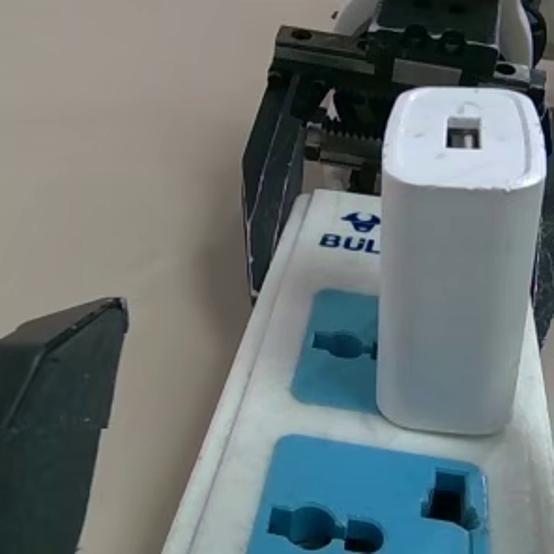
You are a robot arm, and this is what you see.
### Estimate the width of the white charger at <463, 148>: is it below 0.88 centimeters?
No

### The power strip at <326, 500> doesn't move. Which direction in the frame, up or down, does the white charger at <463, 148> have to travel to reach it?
Down

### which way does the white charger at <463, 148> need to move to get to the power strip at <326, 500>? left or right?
Left

